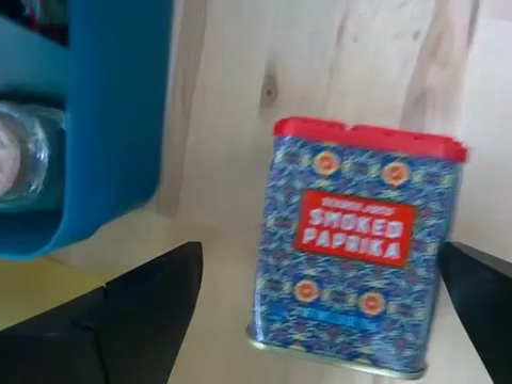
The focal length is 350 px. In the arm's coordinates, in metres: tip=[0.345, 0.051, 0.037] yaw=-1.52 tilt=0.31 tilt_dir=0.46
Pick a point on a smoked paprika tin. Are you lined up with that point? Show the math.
Smoked paprika tin: at (365, 179)
Where the gripper would land: (325, 253)
Error right in the picture ≈ 0.012 m
Error up in the picture ≈ 0.024 m
Picture right, in the arm's axes = (cos(yaw), sin(yaw)) = (cos(-1.52), sin(-1.52)) = (0.051, -0.999)
Picture up, in the arm's axes = (-sin(yaw), cos(yaw)) = (0.999, 0.051)
Move = error right × picture right + error up × picture up = 0.012 × (0.051, -0.999) + 0.024 × (0.999, 0.051) = (0.025, -0.011) m
New position = tip + move = (0.345, 0.051) + (0.025, -0.011) = (0.370, 0.040) m
Distance to move = √(0.025² + (-0.011)²) = 0.027 m
Lined up (within 0.02 m)? 0.027 ≥ 0.02, so no
